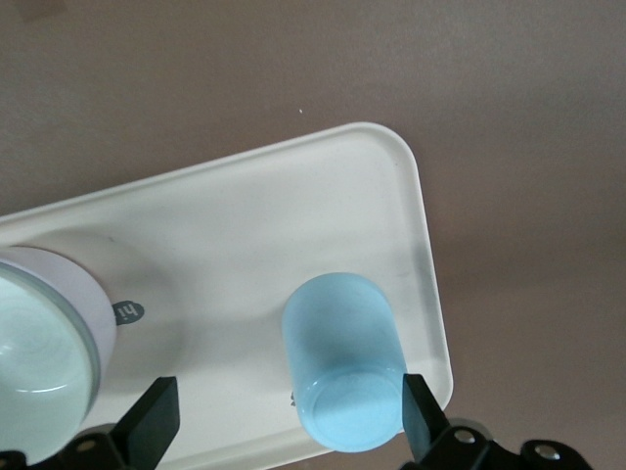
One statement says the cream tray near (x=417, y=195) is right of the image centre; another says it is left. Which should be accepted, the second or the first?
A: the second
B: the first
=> B
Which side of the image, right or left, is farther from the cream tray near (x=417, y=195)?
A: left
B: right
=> A
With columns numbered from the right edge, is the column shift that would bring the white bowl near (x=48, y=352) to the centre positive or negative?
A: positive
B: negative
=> B
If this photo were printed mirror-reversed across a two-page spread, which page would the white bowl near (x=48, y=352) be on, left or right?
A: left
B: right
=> B
